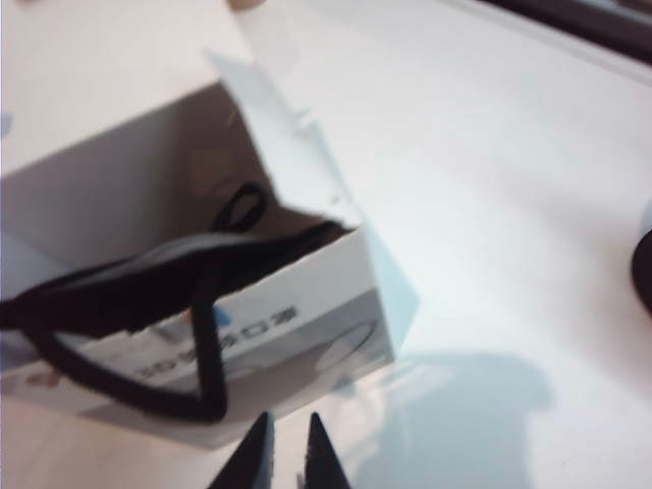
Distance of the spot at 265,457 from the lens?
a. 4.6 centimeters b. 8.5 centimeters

b. 8.5 centimeters

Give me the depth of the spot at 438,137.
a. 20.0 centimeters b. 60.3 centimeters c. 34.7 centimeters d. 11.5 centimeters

c. 34.7 centimeters

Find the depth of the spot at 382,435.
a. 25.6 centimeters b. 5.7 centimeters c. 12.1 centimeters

a. 25.6 centimeters

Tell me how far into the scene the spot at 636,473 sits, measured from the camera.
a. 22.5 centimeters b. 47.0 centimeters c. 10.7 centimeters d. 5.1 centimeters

a. 22.5 centimeters

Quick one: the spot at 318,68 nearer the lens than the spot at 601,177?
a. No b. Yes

a. No

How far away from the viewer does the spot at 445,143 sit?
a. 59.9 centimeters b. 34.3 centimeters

b. 34.3 centimeters

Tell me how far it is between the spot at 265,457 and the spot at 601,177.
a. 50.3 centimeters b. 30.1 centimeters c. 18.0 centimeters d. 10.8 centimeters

b. 30.1 centimeters

